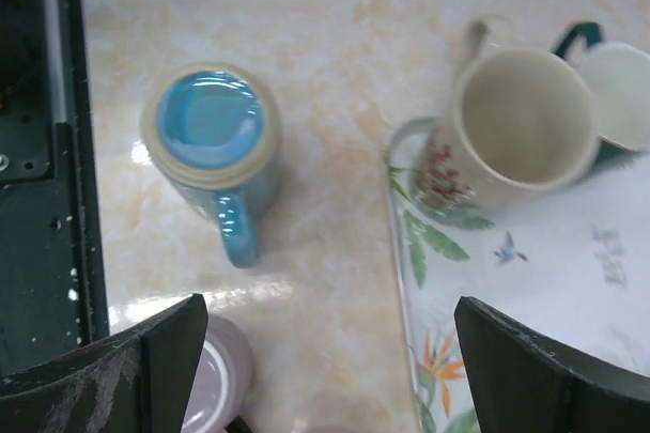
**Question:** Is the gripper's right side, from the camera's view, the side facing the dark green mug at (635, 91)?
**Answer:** Yes

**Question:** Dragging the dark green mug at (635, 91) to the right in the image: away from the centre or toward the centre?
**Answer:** Away from the centre

